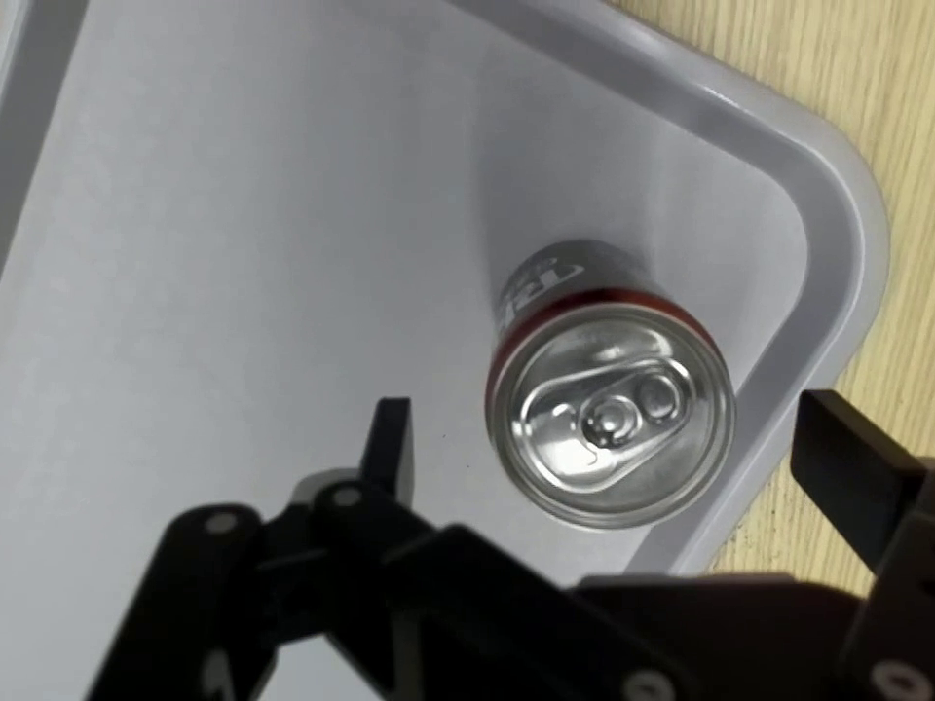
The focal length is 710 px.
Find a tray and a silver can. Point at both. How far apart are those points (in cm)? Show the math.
Tray: pixel (257, 186), depth ≈ 25.4 cm
Silver can: pixel (608, 386), depth ≈ 15.5 cm
Difference in the image plane ≈ 12.5 cm
Depth difference = 25.4 - 15.5 = 9.9 cm
Total distance = √(difference in the image plane² + depth difference²) = √(12.5² + 9.9²) = 15.9 cm
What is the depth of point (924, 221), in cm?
24.2
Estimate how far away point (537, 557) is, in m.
0.285
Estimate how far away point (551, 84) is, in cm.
23.9
